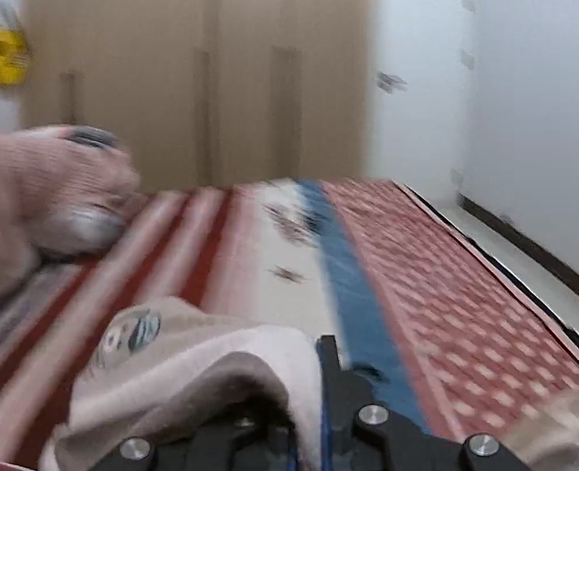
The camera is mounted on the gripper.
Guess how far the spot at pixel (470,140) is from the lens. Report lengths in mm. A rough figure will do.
I'd estimate 2552 millimetres.
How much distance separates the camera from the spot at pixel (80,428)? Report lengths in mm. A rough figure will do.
Roughly 81 millimetres.
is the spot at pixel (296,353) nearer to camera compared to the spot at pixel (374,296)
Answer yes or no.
Yes.
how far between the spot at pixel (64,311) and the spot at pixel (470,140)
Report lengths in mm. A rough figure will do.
Close to 2885 millimetres.
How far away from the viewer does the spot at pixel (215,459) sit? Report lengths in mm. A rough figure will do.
About 61 millimetres from the camera.
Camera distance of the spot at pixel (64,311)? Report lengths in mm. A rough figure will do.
Maybe 577 millimetres.
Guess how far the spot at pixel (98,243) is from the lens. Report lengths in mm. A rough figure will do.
787 millimetres, roughly.
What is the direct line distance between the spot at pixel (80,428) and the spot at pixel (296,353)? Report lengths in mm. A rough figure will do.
Straight line: 70 millimetres.
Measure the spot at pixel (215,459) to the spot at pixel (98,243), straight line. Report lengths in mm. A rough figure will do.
approx 856 millimetres
